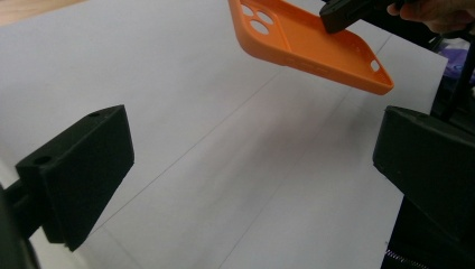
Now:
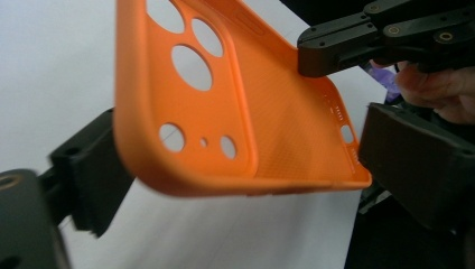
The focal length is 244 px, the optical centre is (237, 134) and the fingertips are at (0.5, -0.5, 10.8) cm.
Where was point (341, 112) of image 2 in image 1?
[368, 53]
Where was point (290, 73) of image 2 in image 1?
[319, 31]
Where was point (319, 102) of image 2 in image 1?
[346, 46]
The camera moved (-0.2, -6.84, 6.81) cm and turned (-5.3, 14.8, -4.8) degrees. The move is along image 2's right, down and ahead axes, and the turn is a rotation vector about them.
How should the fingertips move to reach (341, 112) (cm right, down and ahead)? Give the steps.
In image 1: (368, 53)
Lens distortion: small
With the camera's turn undone = (368, 53) rotated by (5.3, -14.8, 4.8) degrees = (305, 45)
Shift in y = 45 − 112 = -67 px
Pixels from centre = 45 − 134 = -89 px
Depth = (focal length × move down − pixels from centre × move ahead) / shift = (244 × (-6.84) − (-89) × 6.81) / (-67) = (-1668.96 − (-606.09)) / (-67) = -1062.87 / (-67) = 15.9 cm
Right of the camera = (x − centre x) × depth / focal length = (341 − 237) × 15.9 / 244 = 6.8 cm
Down from the camera = (y − centre y) × depth / focal length = (112 − 134) × 15.9 / 244 = -1.4 cm
Offset = (right, down, depth) − fingertips = (6.8, -1.4, 15.9) − (0.5, -0.5, 10.8) = (6.3, -0.9, 5.1) cm
Is that point where the fingertips would close? no
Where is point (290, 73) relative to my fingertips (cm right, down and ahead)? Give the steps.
In image 1: (319, 31)
Lens distortion: small
With the camera's turn undone = (319, 31) rotated by (5.3, -14.8, 4.8) degrees = (264, 15)
Shift in y = 15 − 73 = -58 px
Pixels from centre = 15 − 134 = -119 px
Depth = (focal length × move down − pixels from centre × move ahead) / shift = (244 × (-6.84) − (-119) × 6.81) / (-58) = (-1668.96 − (-810.39)) / (-58) = -858.57 / (-58) = 14.8 cm
Right of the camera = (x − centre x) × depth / focal length = (290 − 237) × 14.8 / 244 = 3.2 cm
Down from the camera = (y − centre y) × depth / focal length = (73 − 134) × 14.8 / 244 = -3.7 cm
Offset = (right, down, depth) − fingertips = (3.2, -3.7, 14.8) − (0.5, -0.5, 10.8) = (2.7, -3.2, 4.0) cm
Is that point where the fingertips would close? no
